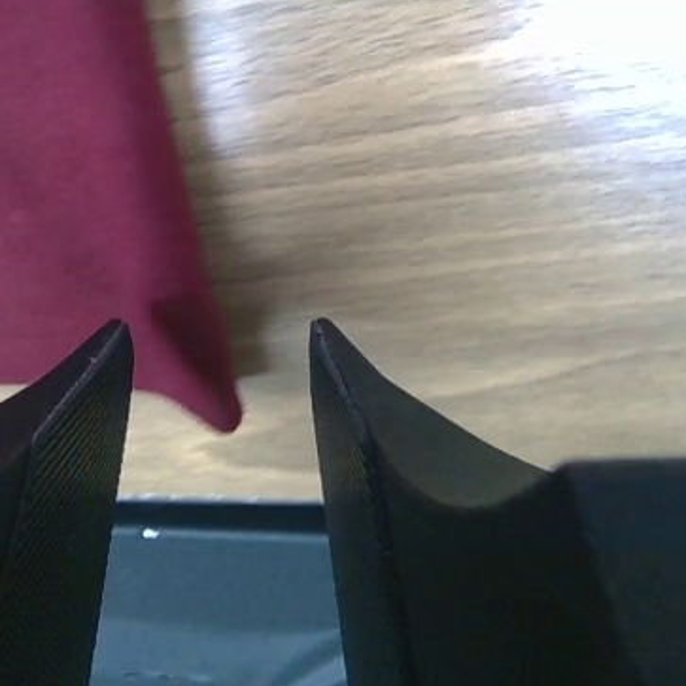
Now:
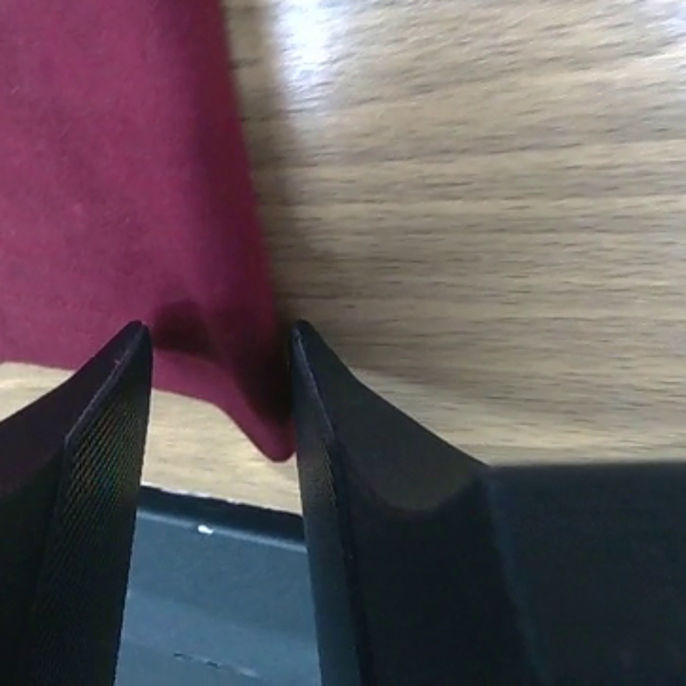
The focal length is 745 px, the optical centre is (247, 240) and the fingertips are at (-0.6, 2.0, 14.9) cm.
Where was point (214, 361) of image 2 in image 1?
[160, 351]
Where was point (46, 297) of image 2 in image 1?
out of view
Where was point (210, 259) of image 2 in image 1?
[151, 253]
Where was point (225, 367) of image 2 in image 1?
[172, 356]
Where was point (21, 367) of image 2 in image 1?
out of view
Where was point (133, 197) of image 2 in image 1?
[73, 200]
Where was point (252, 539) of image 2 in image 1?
[198, 535]
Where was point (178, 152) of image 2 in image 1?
[117, 153]
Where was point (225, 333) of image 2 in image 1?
[170, 322]
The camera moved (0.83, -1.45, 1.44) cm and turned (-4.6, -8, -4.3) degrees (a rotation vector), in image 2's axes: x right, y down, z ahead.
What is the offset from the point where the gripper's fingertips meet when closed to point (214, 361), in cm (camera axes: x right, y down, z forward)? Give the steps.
Same point in image 1: (160, 351)
Lens distortion: small
Without the rotation = (160, 351) rotated by (4.6, 8, 4.3) degrees = (259, 287)
Shift in y = 287 - 361 = -74 px
Pixels from centre = 287 - 240 = 47 px
Depth = (focal length * move down - pixels from centre * move ahead) / shift = (745 * (-1.45) - 47 * 1.44) / (-74) = (-1080.25 - 67.68) / (-74) = -1147.93 / (-74) = 15.5 cm
Right of the camera = (x - centre x) * depth / focal length = (214 - 247) * 15.5 / 745 = -0.7 cm
Down from the camera = (y - centre y) * depth / focal length = (361 - 240) * 15.5 / 745 = 2.5 cm
Offset = (right, down, depth) - fingertips = (-0.7, 2.5, 15.5) - (-0.6, 2.0, 14.9) = (-0.1, 0.5, 0.6) cm
Between the fingers? yes
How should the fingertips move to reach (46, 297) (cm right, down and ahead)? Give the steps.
Same point in image 1: out of view, so can't triangulate
Estimated depth ~ 17.0 cm
Right of the camera = (x - centre x) * depth / focal length = (46 - 247) * 17.0 / 745 = -4.6 cm
Down from the camera = (y - centre y) * depth / focal length = (297 - 240) * 17.0 / 745 = 1.3 cm
Offset = (right, down, depth) - fingertips = (-4.6, 1.3, 17.0) - (-0.6, 2.0, 14.9) = (-4.0, -0.7, 2.1) cm
Between the fingers? no
